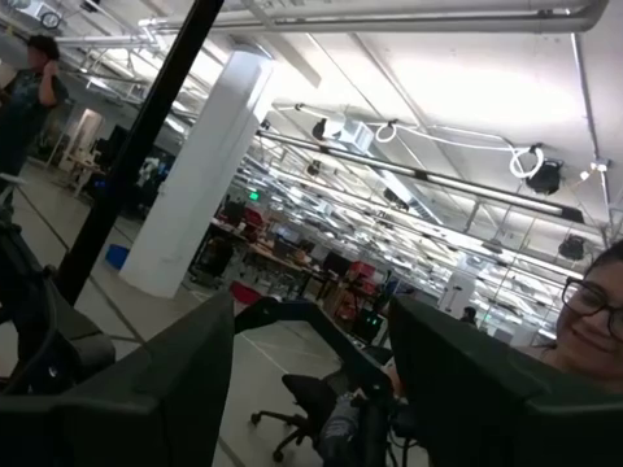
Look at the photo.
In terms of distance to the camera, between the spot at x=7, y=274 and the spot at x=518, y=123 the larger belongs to the spot at x=518, y=123.
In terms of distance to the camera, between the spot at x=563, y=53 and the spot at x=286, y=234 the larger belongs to the spot at x=286, y=234.
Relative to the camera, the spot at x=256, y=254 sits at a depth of 551 cm.
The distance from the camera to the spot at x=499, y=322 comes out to 511 cm.
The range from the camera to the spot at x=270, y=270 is 553 cm.
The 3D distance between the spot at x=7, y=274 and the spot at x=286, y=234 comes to 521 cm.
